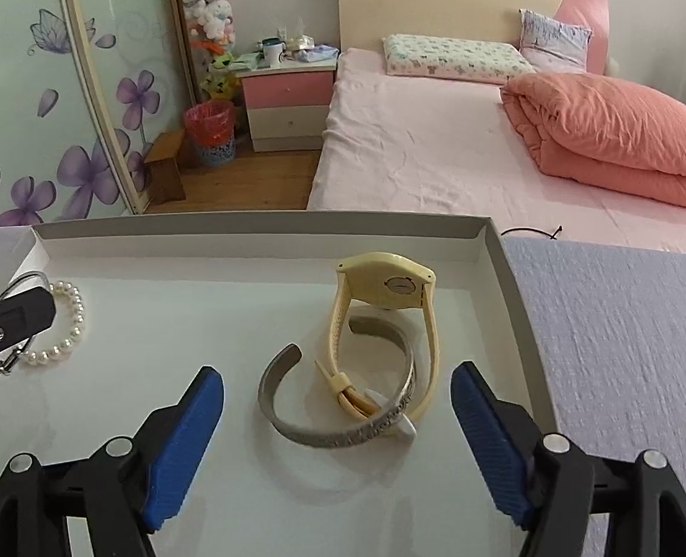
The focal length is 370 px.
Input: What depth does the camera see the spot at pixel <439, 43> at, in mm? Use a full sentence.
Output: The camera is separated from the spot at pixel <439, 43> by 1437 mm.
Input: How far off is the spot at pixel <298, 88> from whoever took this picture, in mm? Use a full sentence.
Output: From the lens, the spot at pixel <298, 88> is about 1581 mm away.
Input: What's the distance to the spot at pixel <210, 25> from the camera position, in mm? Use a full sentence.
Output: Looking through the camera, the spot at pixel <210, 25> is about 1452 mm away.
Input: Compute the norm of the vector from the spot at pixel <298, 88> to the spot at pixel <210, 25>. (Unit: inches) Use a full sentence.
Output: The distance of the spot at pixel <298, 88> from the spot at pixel <210, 25> is about 23.2 in.
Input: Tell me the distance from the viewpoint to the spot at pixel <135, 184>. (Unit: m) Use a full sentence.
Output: From the lens, the spot at pixel <135, 184> is about 1.476 m away.
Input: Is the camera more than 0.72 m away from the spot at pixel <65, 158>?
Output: yes
